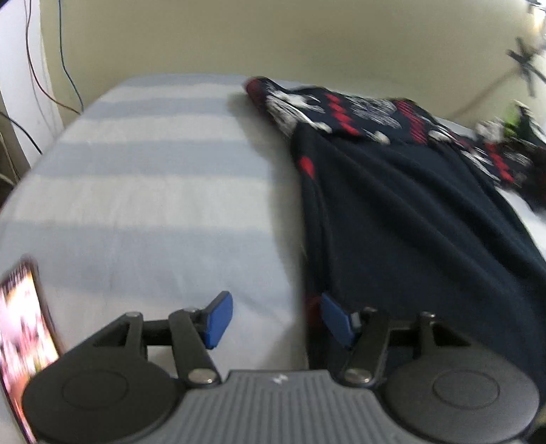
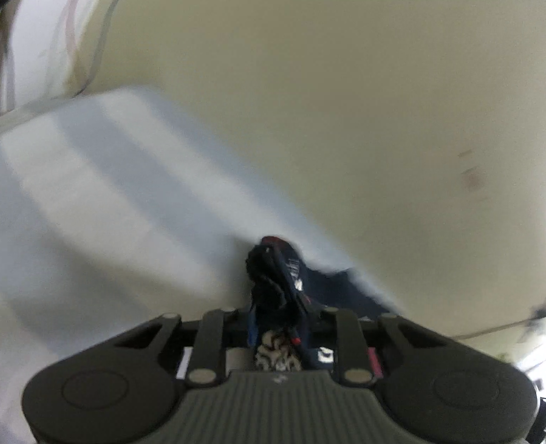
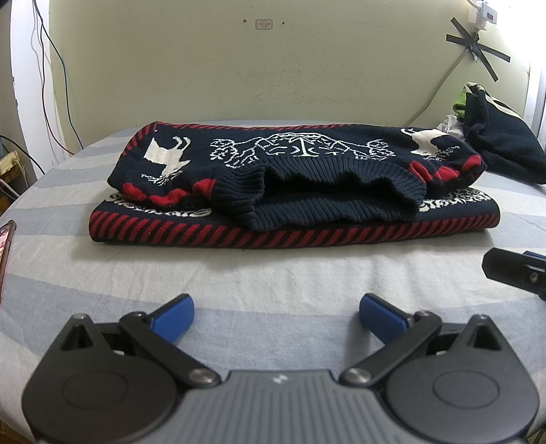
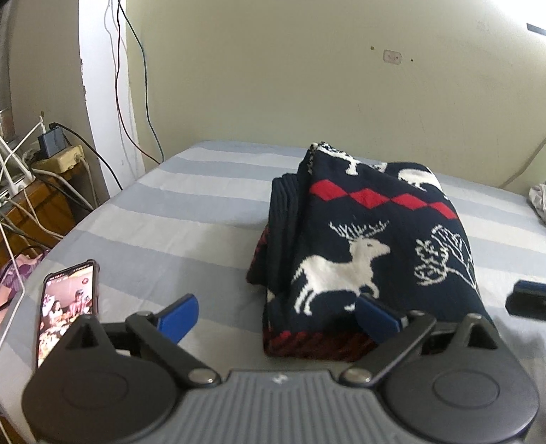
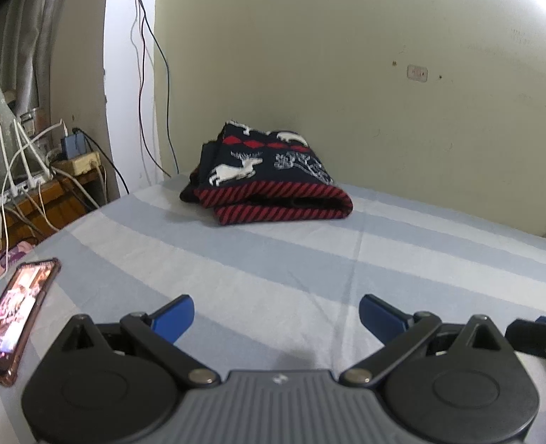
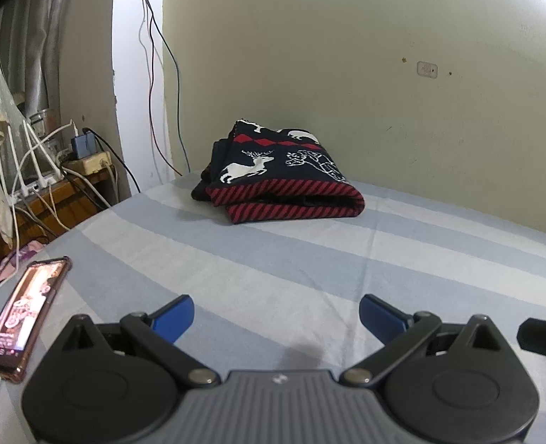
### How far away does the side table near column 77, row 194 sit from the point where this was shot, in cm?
47.2 cm

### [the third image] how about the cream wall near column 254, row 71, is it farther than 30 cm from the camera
yes

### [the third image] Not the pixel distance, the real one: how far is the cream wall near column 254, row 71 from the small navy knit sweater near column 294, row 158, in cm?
38.6 cm

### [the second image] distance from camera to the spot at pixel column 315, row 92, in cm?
23.5 cm

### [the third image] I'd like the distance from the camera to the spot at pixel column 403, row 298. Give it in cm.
14.5 cm

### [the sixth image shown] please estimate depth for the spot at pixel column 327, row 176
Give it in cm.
30.9 cm

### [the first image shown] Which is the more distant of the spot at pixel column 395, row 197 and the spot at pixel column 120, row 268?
the spot at pixel column 395, row 197

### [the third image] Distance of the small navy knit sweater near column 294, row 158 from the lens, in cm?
22.9 cm

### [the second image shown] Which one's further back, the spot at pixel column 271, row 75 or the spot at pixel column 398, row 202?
the spot at pixel column 398, row 202

